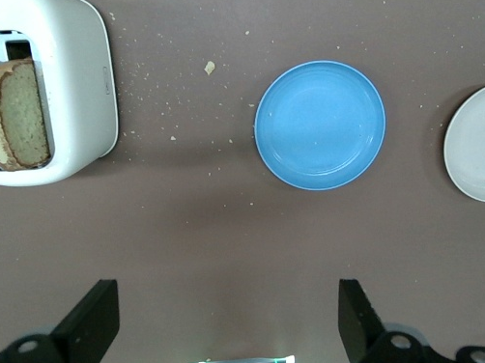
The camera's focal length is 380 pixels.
Which side of centre, left or right, is the only one the toaster is present in?

left

Which of the gripper's sides, left or right, faces the toaster from the wrist camera's view?

left

